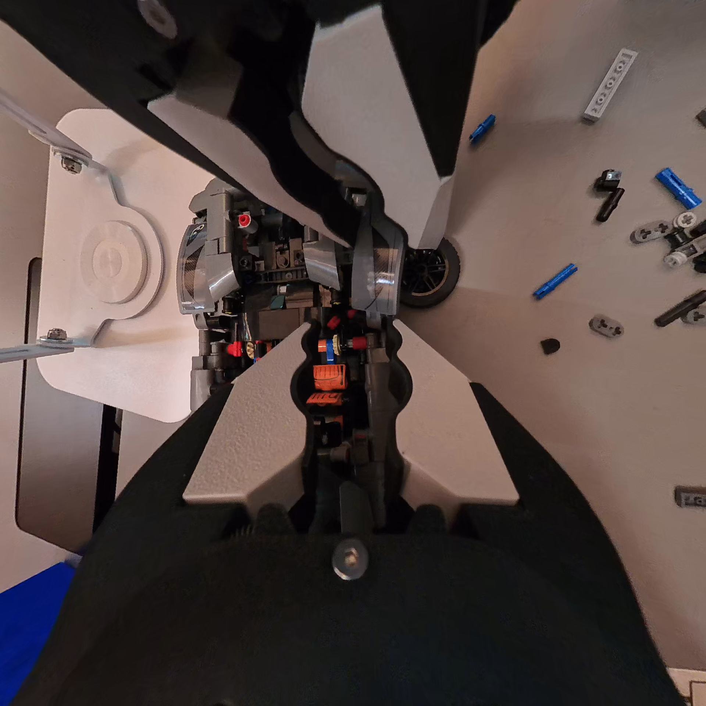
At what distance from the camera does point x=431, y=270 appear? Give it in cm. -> 16.9 cm.
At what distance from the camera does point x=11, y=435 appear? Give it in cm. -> 27.6 cm.
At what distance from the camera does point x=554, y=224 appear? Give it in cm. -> 16.4 cm.
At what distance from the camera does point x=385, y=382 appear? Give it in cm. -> 14.8 cm.
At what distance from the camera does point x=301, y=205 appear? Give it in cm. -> 10.9 cm.
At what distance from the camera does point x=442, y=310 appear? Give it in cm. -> 18.1 cm.
